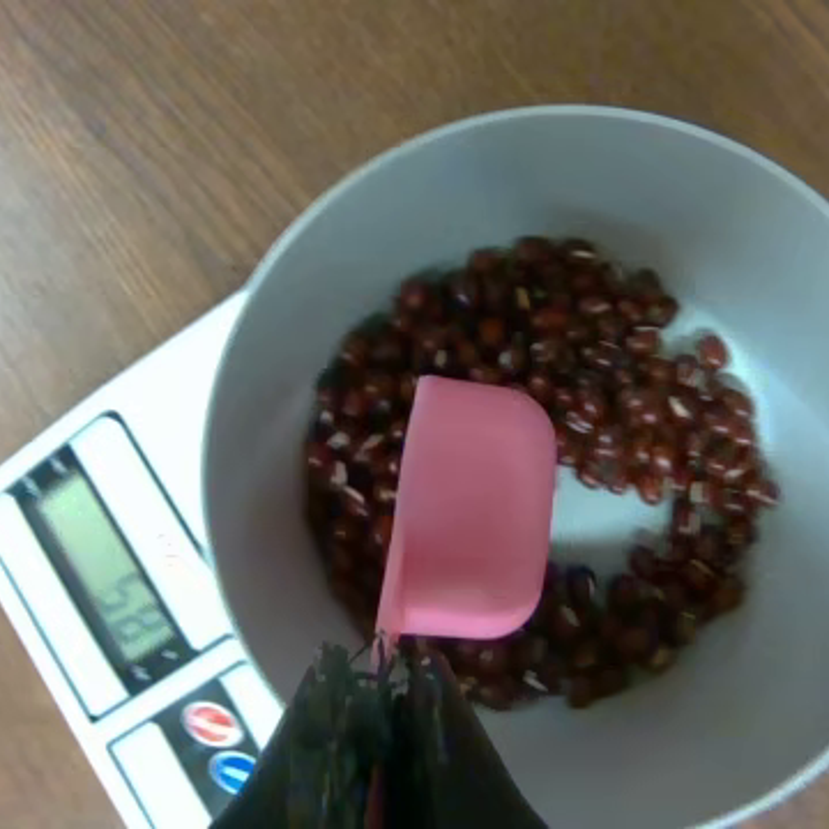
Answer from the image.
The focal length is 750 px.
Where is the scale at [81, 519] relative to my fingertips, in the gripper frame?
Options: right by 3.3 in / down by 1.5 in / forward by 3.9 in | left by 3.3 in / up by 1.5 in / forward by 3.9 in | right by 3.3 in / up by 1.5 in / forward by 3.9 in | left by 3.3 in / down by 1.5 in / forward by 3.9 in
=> left by 3.3 in / down by 1.5 in / forward by 3.9 in
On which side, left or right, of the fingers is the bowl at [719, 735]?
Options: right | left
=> right
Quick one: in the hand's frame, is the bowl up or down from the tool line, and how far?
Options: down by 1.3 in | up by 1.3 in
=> down by 1.3 in
